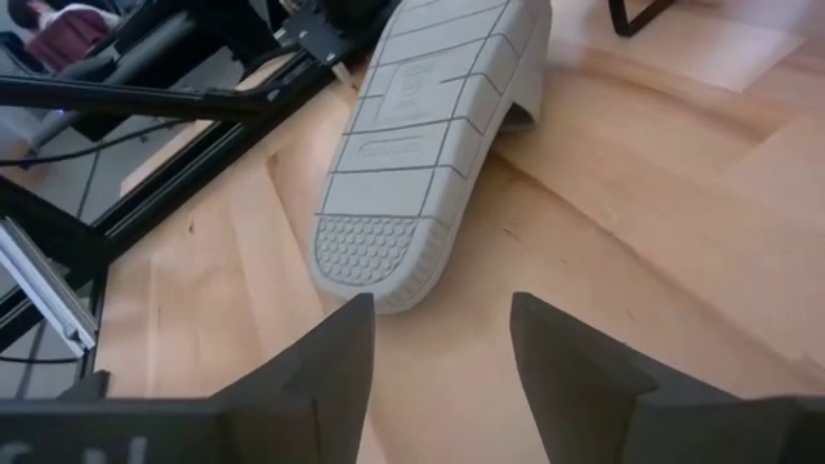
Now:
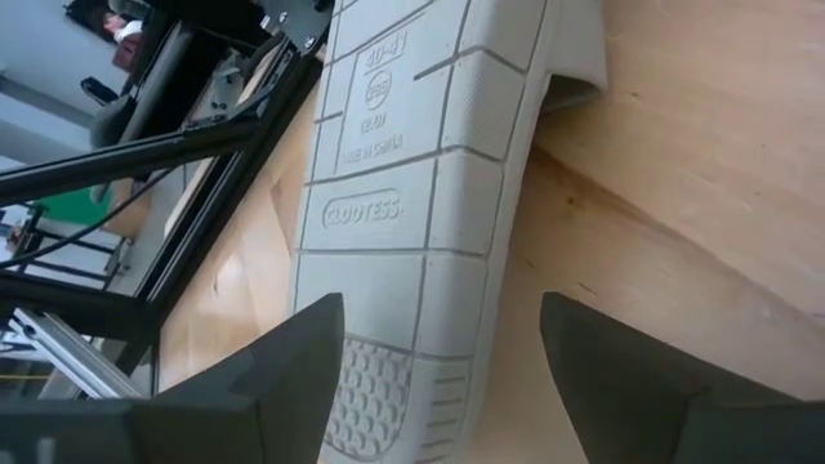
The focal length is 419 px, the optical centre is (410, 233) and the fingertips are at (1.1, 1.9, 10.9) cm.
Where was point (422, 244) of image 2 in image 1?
[433, 163]
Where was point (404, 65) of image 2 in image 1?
[433, 75]
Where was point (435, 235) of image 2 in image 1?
[443, 158]
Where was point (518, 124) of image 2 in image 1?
[493, 119]
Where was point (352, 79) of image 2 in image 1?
[392, 77]
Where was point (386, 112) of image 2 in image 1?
[416, 98]
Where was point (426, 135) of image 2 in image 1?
[443, 111]
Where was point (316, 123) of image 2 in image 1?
[359, 99]
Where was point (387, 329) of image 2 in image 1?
[400, 208]
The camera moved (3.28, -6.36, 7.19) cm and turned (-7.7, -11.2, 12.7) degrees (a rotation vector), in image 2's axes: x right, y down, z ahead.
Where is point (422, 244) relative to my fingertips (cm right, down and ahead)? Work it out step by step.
Match in image 1: (433, 163)
Lens distortion: small
Corrected for the turn = (433, 163) rotated by (7.7, 11.2, -12.7) degrees = (495, 88)
Disparity in y = 88 - 244 = -156 px
Pixels from centre = 88 - 233 = -145 px
Depth = (focal length * move down - pixels from centre * move ahead) / disparity = (419 * (-6.36) - (-145) * 7.19) / (-156) = (-2664.84 - (-1042.55)) / (-156) = -1622.29 / (-156) = 10.4 cm
Right of the camera = (x - centre x) * depth / focal length = (422 - 410) * 10.4 / 419 = 0.3 cm
Down from the camera = (y - centre y) * depth / focal length = (244 - 233) * 10.4 / 419 = 0.3 cm
From the fingertips = (right, down, depth) - fingertips = (0.3, 0.3, 10.4) - (1.1, 1.9, 10.9) = (-0.8, -1.6, -0.5) cm
Is that point where the fingertips would close? maybe
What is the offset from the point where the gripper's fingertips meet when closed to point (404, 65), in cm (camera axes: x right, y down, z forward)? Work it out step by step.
Match in image 1: (433, 75)
Lens distortion: small
Corrected for the turn = (433, 75) rotated by (7.7, 11.2, -12.7) degrees = (475, -8)
Disparity in y = -8 - 65 = -73 px
Pixels from centre = -8 - 233 = -241 px
Depth = (focal length * move down - pixels from centre * move ahead) / disparity = (419 * (-6.36) - (-241) * 7.19) / (-73) = (-2664.84 - (-1732.79)) / (-73) = -932.05 / (-73) = 12.8 cm
Right of the camera = (x - centre x) * depth / focal length = (404 - 410) * 12.8 / 419 = -0.2 cm
Down from the camera = (y - centre y) * depth / focal length = (65 - 233) * 12.8 / 419 = -5.1 cm
From the fingertips = (right, down, depth) - fingertips = (-0.2, -5.1, 12.8) - (1.1, 1.9, 10.9) = (-1.3, -7.0, 1.9) cm
Is that point where the fingertips would close? no
